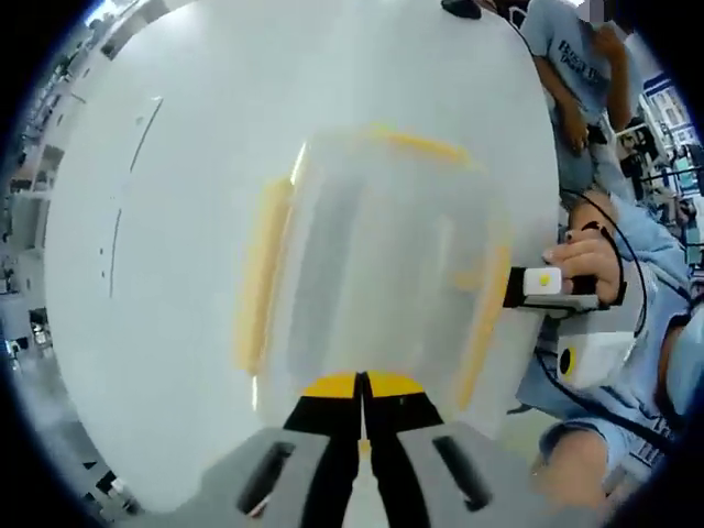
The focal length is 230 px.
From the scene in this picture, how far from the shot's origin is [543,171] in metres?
0.204

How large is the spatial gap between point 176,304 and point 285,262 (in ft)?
0.446

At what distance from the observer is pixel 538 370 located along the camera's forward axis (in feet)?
0.688

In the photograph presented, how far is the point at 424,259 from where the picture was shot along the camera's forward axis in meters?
0.196

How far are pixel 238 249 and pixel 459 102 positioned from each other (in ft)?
0.909

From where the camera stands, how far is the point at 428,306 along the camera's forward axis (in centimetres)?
19.7

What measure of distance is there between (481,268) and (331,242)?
5.57 inches

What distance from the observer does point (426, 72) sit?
0.635ft

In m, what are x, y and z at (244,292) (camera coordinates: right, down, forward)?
(-0.101, 0.026, 0.190)

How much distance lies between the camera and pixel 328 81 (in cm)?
18.9

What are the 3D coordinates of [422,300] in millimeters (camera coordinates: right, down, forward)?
(57, 33, 197)

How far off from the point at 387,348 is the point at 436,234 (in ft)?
0.359

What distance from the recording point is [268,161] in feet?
0.618

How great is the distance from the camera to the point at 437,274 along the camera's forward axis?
19.7 cm

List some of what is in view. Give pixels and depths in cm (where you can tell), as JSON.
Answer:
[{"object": "white table", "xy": [165, 165]}, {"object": "blue shirt", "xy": [571, 55]}, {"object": "translucent storage box", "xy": [373, 254], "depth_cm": 19.4}]
